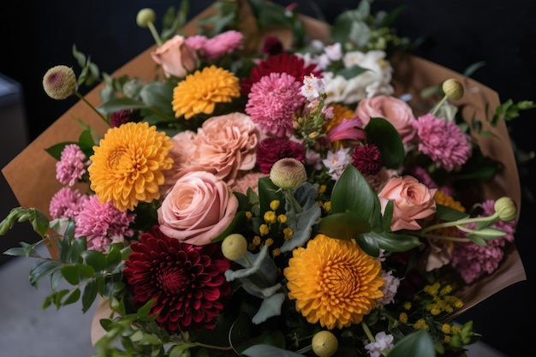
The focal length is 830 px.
Measured across, the green stem at (460,223) comes to 0.4 centimeters.
The depth of the yellow chrysanthemum at (333,282) is 63.4 centimeters.
The pale yellow pompom flower at (129,164) appears at a camera distance of 66.5 centimeters.
